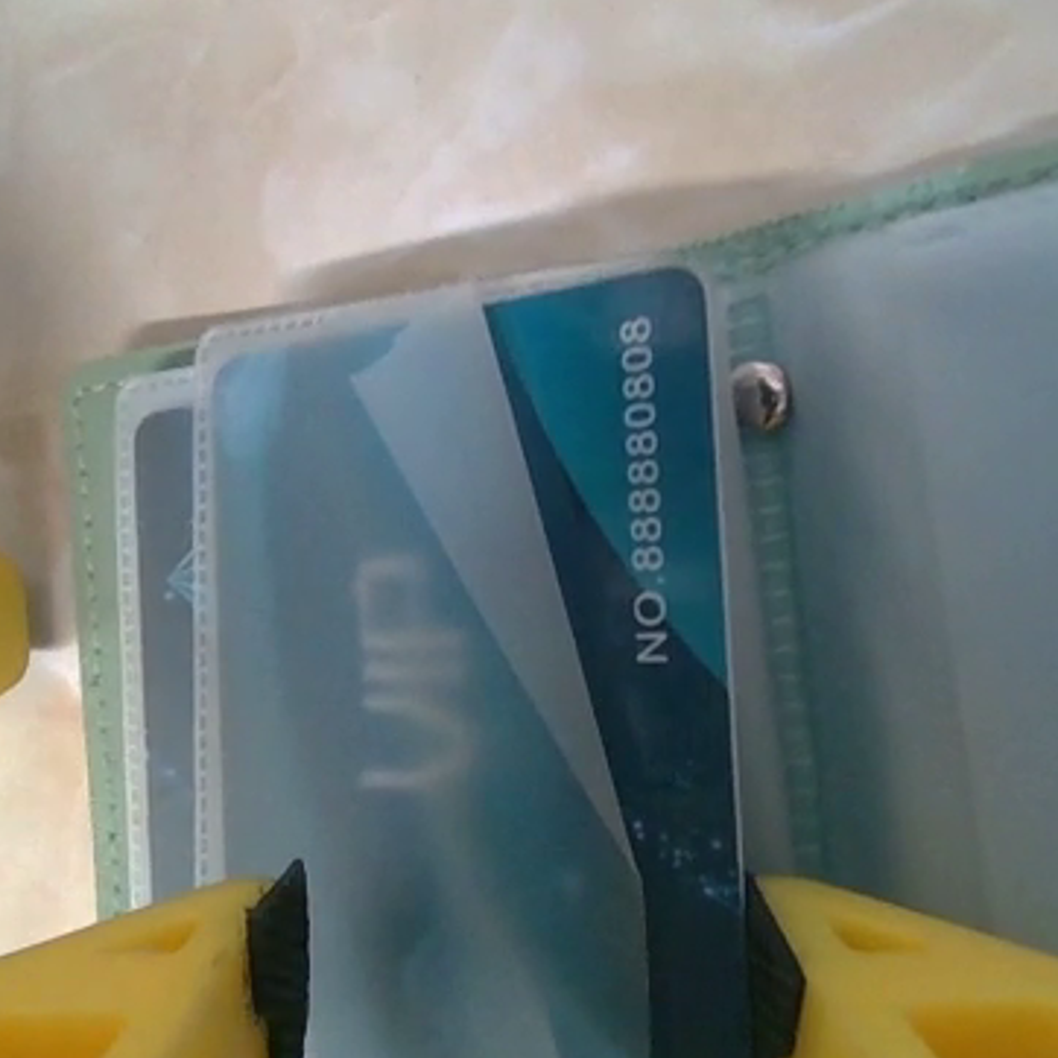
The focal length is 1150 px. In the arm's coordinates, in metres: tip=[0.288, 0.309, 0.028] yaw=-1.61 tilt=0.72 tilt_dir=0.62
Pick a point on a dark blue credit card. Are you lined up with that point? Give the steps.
Dark blue credit card: at (661, 635)
Spot straight below the gripper: (533, 926)
Error right in the image ≈ 0.012 m
Error up in the image ≈ 0.024 m
Image right, in the arm's axes = (cos(yaw), sin(yaw)) = (cos(-1.61), sin(-1.61)) = (-0.039, -0.999)
Image up, in the arm's axes = (-sin(yaw), cos(yaw)) = (0.999, -0.039)
Move = error right · image right + error up · image up = 0.012 · (-0.039, -0.999) + 0.024 · (0.999, -0.039) = (0.024, -0.013) m
Target = tip + move = (0.288, 0.309) + (0.024, -0.013) = (0.312, 0.296) m
Length of the move = √(0.024² + (-0.013)²) = 0.027 m
Lined up (within 0.02 m)? 0.027 ≥ 0.02, so no
